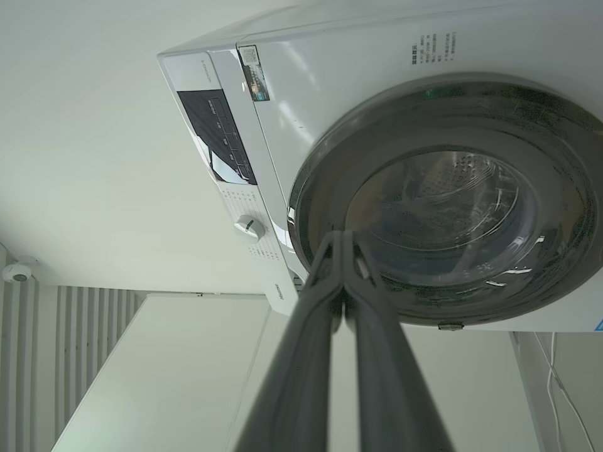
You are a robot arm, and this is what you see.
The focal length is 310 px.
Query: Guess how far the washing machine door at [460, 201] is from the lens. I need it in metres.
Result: It's roughly 0.489 m from the lens.
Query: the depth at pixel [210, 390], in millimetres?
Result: Estimated at 1391 mm.
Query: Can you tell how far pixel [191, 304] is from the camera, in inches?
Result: Somewhere near 72.6 in.
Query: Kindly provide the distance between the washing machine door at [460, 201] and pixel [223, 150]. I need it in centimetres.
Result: approx 39.1 cm
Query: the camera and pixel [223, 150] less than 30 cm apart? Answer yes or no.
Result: no
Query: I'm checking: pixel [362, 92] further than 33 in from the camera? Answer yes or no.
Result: no
